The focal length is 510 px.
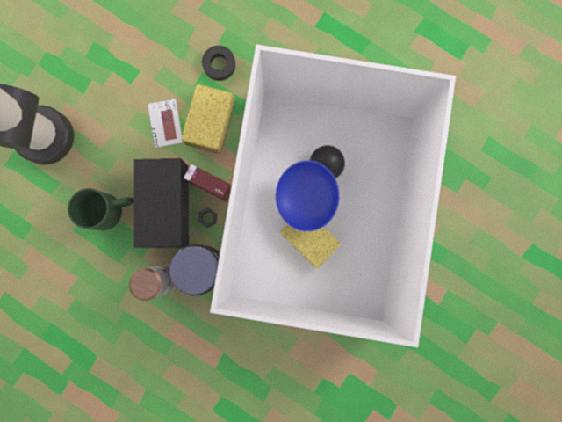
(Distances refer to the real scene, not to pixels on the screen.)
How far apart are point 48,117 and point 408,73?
64.6 centimetres

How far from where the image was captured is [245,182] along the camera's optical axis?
2.868ft

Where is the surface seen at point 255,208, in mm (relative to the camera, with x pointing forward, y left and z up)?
(955, 49, 4)

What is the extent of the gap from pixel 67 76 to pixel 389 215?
67.4cm

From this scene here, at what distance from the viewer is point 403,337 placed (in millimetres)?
754

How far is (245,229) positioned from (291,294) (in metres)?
0.148

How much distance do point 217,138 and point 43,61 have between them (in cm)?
38.2

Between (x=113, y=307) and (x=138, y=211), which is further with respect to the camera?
(x=113, y=307)

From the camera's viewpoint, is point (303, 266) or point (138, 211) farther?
point (303, 266)

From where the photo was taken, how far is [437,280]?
0.948m

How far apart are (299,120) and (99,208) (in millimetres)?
414

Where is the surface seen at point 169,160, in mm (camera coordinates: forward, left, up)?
(886, 196, 88)

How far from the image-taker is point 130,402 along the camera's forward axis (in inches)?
36.55

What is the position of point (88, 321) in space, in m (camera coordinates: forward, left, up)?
(0.940, 0.359, -0.205)

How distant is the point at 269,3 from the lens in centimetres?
99.0

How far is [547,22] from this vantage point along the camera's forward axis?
0.988m

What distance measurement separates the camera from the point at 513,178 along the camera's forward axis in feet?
3.162

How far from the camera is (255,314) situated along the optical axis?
0.734m

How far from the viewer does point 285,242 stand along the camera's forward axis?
950mm

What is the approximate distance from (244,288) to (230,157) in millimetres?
249
